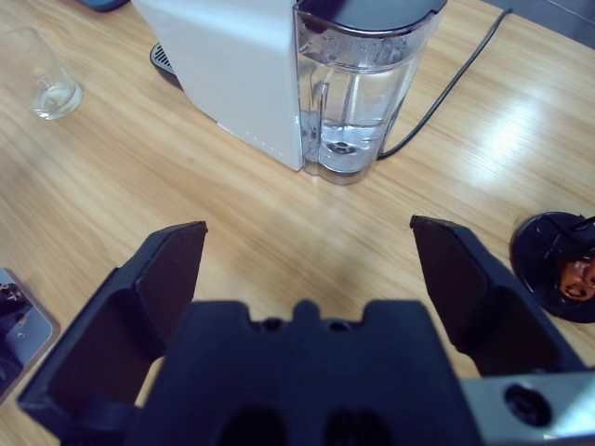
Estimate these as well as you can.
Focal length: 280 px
So is the tumbler at (46, 78) further from the camera than 50 cm, would you say? nope
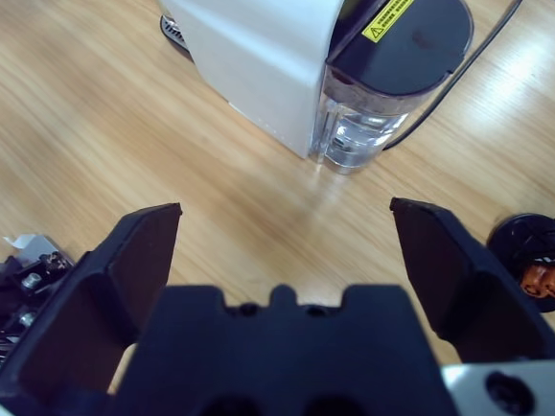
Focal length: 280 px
So is the white coffee machine at (245, 33) further from the camera than 9 cm, would you say? yep
